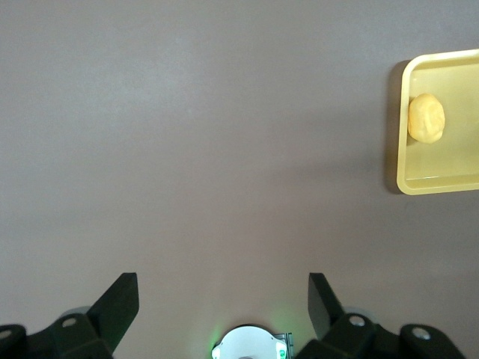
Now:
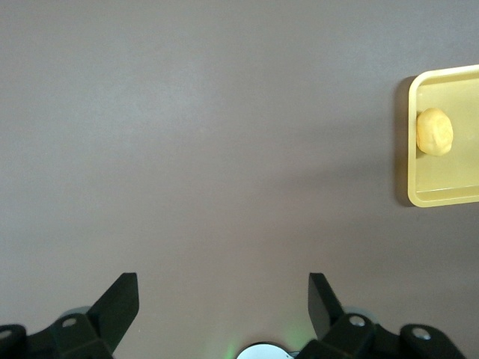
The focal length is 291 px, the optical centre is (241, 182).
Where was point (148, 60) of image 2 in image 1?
[135, 35]
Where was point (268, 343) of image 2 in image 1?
[253, 325]
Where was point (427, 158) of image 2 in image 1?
[418, 146]
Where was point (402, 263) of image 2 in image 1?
[388, 250]
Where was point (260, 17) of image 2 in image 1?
out of view
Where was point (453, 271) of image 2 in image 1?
[438, 258]
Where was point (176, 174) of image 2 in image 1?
[163, 155]
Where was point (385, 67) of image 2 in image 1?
[380, 50]
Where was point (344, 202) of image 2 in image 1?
[333, 188]
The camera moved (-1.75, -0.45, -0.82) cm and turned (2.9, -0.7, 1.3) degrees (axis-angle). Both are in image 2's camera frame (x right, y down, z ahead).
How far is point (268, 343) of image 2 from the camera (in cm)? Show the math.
In image 1: (253, 325)
Lens distortion: small
With the camera's turn undone = (253, 325) rotated by (-2.9, 0.7, -1.3) degrees = (260, 344)
Shift in x = 260 - 268 = -8 px, too small to triangulate
Depth by eye ~ 69.2 cm
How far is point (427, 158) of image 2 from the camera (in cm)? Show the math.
In image 1: (418, 146)
Lens distortion: small
With the camera's turn undone = (418, 146) rotated by (-2.9, 0.7, -1.3) degrees = (421, 157)
Shift in x = 421 - 427 = -6 px, too small to triangulate
Depth by eye ~ 57.8 cm
